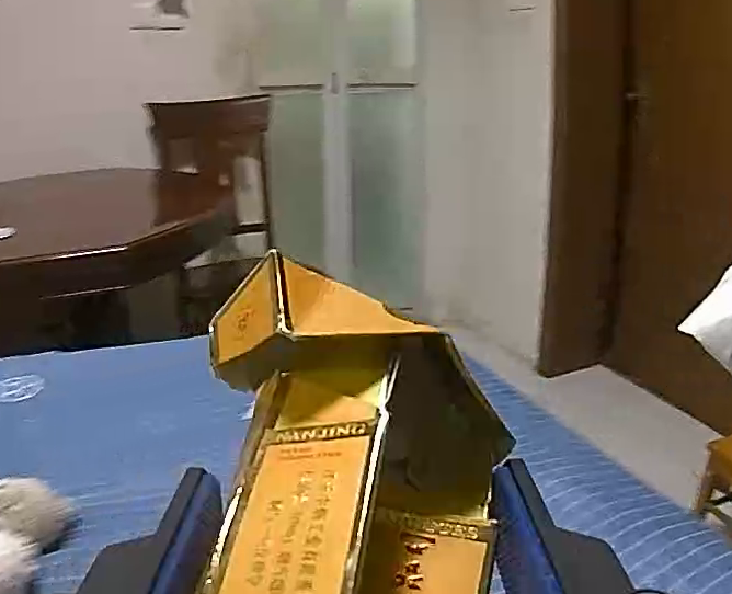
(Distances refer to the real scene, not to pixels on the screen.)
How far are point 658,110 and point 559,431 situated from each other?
82.79 inches

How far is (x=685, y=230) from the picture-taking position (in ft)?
7.108

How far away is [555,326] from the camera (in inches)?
100.87

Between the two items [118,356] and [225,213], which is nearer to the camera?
[118,356]

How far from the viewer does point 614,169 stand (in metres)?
2.455

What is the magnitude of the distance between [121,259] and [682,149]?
6.194ft

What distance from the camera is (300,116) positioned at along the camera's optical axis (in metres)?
2.776

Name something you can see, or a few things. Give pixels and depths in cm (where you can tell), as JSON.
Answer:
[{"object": "blue table", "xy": [90, 410], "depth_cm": 53.8}, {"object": "gold cigarette box", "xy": [342, 585]}]

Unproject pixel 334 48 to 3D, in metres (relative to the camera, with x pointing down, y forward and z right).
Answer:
(-1.068, 2.757, -0.132)

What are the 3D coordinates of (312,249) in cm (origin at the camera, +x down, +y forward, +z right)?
(-21.0, 295.2, -23.3)

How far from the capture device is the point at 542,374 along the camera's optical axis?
8.645 ft

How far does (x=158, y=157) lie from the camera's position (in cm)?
249.3

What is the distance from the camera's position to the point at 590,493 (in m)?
0.417

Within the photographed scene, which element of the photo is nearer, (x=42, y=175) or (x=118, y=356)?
(x=118, y=356)

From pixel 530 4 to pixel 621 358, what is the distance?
1464mm

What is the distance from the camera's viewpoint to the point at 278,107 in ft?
8.929

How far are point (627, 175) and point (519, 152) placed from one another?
0.455 meters

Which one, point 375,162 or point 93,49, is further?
point 375,162
